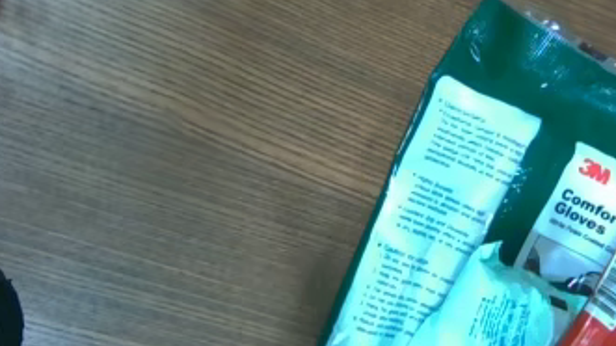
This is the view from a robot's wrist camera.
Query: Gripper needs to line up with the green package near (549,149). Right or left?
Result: right
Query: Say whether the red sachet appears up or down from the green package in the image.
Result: down
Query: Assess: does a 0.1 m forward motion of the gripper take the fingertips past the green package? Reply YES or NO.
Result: NO
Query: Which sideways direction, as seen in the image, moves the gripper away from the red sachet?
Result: left
